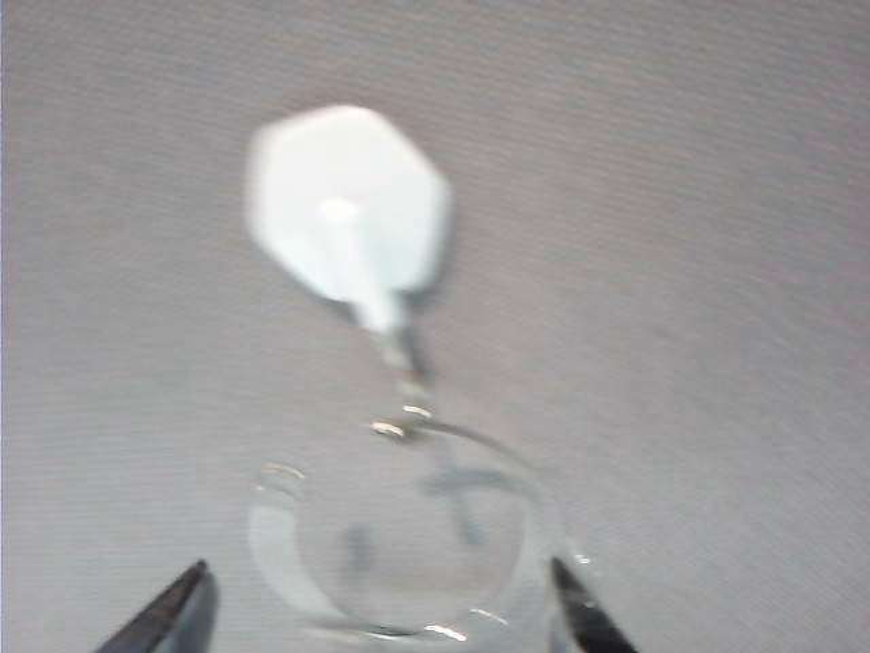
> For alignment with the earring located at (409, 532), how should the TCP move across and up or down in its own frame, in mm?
2 millimeters to the right and 23 millimeters down
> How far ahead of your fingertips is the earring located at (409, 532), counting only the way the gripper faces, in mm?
roughly 25 millimeters
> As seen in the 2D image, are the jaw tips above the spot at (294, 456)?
no
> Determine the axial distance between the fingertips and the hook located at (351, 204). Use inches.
roughly 1.3 inches
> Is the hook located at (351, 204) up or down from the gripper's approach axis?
up
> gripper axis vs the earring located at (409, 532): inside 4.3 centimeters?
yes
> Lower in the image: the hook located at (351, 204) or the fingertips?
the fingertips
